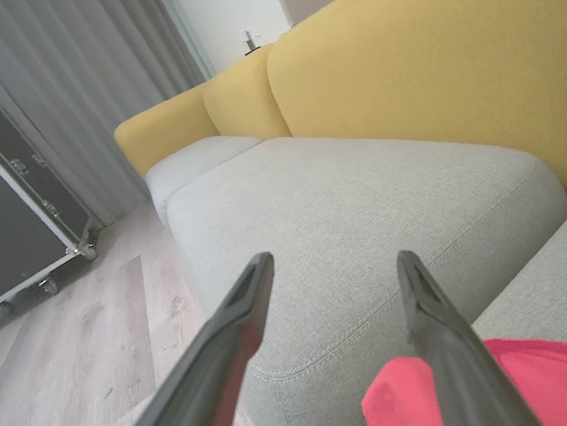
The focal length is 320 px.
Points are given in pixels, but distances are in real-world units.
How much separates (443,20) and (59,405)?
148.2 centimetres

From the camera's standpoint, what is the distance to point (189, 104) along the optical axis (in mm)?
2366

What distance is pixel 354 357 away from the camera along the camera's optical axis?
12.85 inches

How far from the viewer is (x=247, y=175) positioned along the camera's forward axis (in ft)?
3.125

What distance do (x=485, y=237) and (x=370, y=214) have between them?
16.0cm

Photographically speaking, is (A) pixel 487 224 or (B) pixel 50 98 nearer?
(A) pixel 487 224

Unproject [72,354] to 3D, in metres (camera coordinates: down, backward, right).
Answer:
(0.554, -1.318, -0.823)

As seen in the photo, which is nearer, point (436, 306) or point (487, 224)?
point (436, 306)

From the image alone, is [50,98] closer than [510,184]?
No

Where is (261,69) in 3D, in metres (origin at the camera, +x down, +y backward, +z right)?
(-0.582, -1.360, -0.084)

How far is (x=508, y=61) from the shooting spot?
18.53 inches

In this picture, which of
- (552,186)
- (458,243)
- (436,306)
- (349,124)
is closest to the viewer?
(436,306)

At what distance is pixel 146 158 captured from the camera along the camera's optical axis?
238.1cm

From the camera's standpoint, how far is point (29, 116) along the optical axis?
110.44 inches

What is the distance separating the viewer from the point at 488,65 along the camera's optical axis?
1.653 ft

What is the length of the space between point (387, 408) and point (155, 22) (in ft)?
11.610

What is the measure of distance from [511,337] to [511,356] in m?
0.033

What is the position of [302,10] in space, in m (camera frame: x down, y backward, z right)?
(-0.865, -1.412, 0.083)

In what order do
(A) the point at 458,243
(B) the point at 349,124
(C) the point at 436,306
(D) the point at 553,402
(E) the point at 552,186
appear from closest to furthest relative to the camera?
(C) the point at 436,306 → (D) the point at 553,402 → (A) the point at 458,243 → (E) the point at 552,186 → (B) the point at 349,124

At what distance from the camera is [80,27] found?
2823 millimetres

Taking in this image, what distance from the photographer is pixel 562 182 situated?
1.571 ft

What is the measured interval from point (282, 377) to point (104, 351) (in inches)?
44.98

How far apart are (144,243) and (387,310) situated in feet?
6.694
